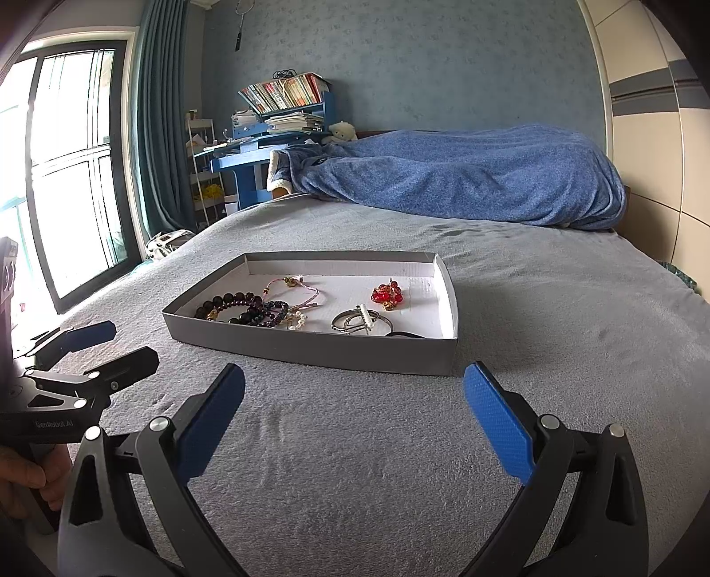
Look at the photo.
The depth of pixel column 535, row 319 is 25.8 cm.
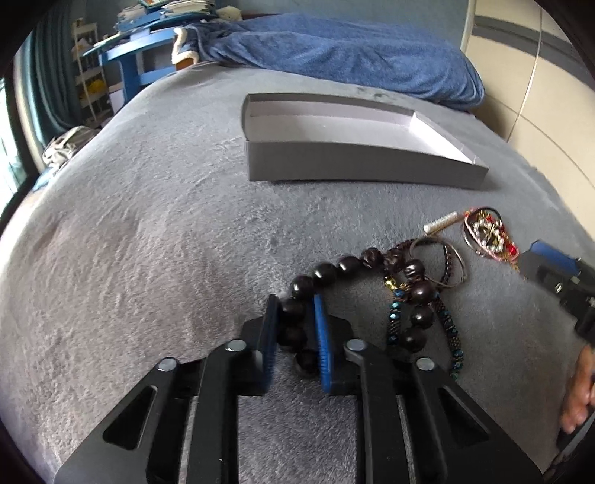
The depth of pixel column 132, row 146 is 21.6 cm.
